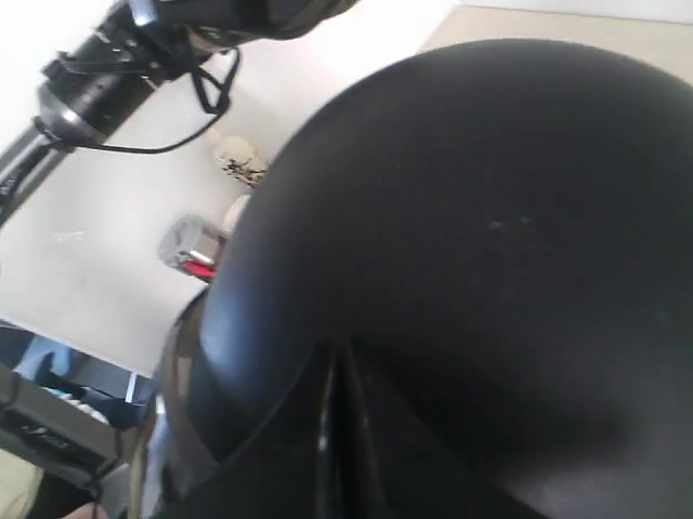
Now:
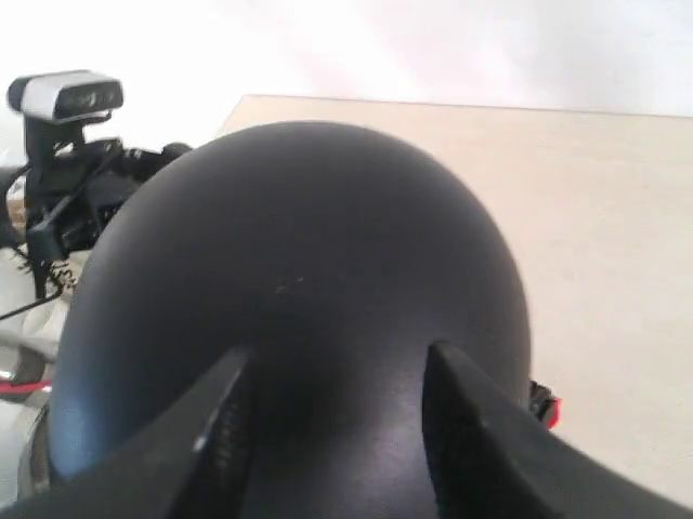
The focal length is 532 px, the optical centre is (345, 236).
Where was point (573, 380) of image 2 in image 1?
out of view
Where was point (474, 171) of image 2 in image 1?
out of view
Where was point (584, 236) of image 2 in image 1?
out of view
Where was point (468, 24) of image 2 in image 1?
out of view
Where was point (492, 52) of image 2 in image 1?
out of view
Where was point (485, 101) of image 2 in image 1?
out of view
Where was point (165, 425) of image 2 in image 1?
on the gripper
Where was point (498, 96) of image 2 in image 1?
out of view
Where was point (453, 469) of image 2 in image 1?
on the gripper
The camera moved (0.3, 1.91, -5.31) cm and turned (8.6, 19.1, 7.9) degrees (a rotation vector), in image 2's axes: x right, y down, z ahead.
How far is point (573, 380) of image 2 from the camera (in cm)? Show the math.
In image 1: out of view, so can't triangulate
Depth by eye ≈ 49.1 cm
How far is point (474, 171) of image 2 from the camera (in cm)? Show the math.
In image 1: out of view, so can't triangulate
Depth by eye ≈ 69.4 cm
